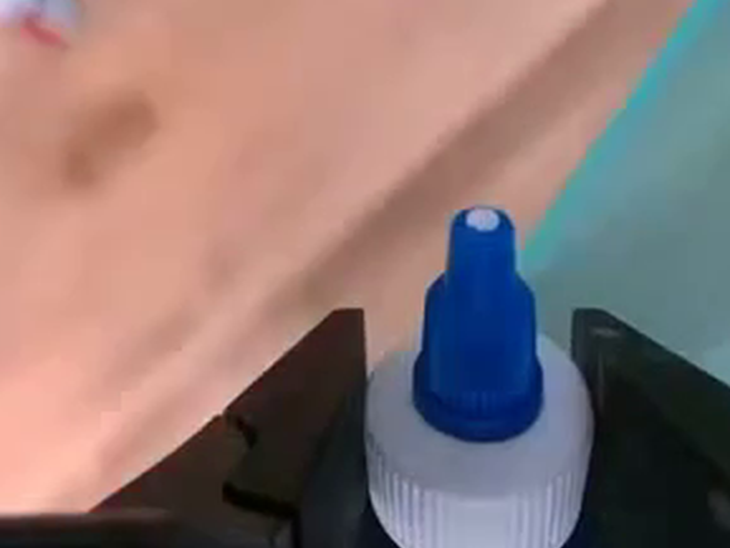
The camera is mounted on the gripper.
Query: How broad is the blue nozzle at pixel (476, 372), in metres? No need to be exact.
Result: Close to 0.01 m.
